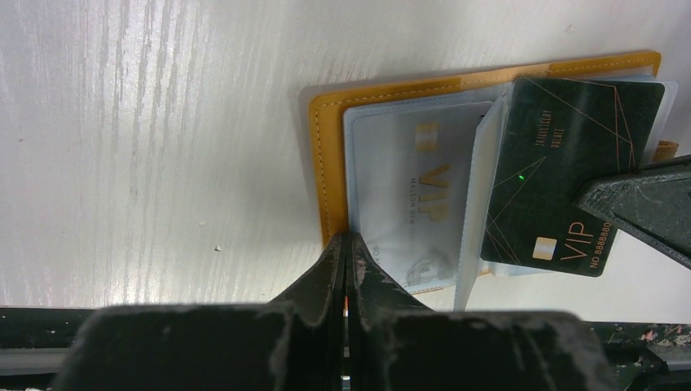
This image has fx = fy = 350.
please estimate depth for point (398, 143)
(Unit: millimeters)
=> Roughly 140 millimeters
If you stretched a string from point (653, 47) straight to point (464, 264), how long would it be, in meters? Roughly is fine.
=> Roughly 0.13 meters
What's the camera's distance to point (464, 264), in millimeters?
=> Roughly 161 millimeters
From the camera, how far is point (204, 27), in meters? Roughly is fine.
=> Roughly 0.11 meters
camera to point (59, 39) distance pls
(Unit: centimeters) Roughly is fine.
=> Roughly 10 centimeters
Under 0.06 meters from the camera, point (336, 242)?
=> No
